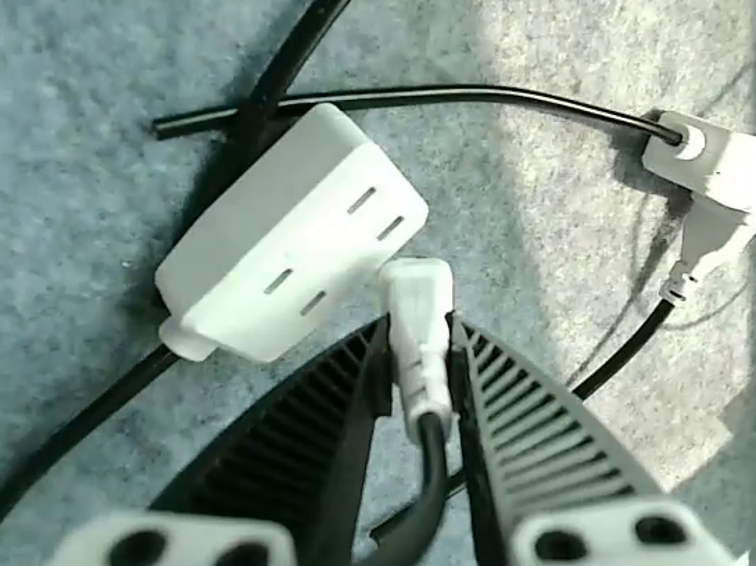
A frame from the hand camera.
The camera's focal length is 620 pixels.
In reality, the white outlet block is 3.3 centimetres wide.
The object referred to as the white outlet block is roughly 5.9 centimetres long.
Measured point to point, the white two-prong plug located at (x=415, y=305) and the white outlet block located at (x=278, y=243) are 2.9 centimetres apart.
